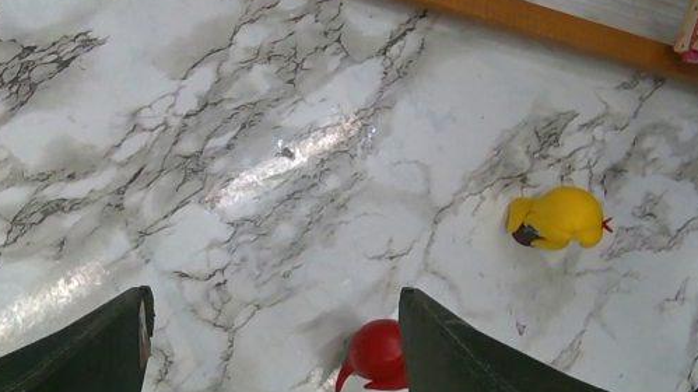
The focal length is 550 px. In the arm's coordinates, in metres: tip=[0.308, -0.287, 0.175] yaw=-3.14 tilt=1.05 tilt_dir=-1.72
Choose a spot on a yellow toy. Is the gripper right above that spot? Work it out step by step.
Yellow toy: pixel (563, 217)
Where the gripper would land: (213, 309)
Offset right in the picture ~ 0.189 m
Offset up in the picture ~ 0.051 m
Picture right, in the arm's axes = (cos(yaw), sin(yaw)) = (cos(-3.14), sin(-3.14)) = (-1.000, -0.002)
Picture up, in the arm's axes = (-sin(yaw), cos(yaw)) = (0.002, -1.000)
Move = offset right * picture right + offset up * picture up = 0.189 * (-1.000, -0.002) + 0.051 * (0.002, -1.000) = (-0.189, -0.051) m
New position = tip + move = (0.308, -0.287) + (-0.189, -0.051) = (0.119, -0.338) m
Length of the move = sqrt((-0.189)**2 + (-0.051)**2) = 0.196 m
Lined up (within 0.02 m)? 0.196 >= 0.02, so no
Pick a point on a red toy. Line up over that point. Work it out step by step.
Red toy: pixel (375, 345)
Where the gripper would land: (213, 309)
Offset right in the picture ~ 0.077 m
Offset up in the picture ~ -0.018 m
Picture right, in the arm's axes = (cos(yaw), sin(yaw)) = (cos(-3.14), sin(-3.14)) = (-1.000, -0.002)
Picture up, in the arm's axes = (-sin(yaw), cos(yaw)) = (0.002, -1.000)
Move = offset right * picture right + offset up * picture up = 0.077 * (-1.000, -0.002) + (-0.018) * (0.002, -1.000) = (-0.077, 0.018) m
New position = tip + move = (0.308, -0.287) + (-0.077, 0.018) = (0.231, -0.269) m
Length of the move = sqrt((-0.077)**2 + 0.018**2) = 0.079 m
Lined up before the move (within 0.02 m)? 0.079 >= 0.02, so no
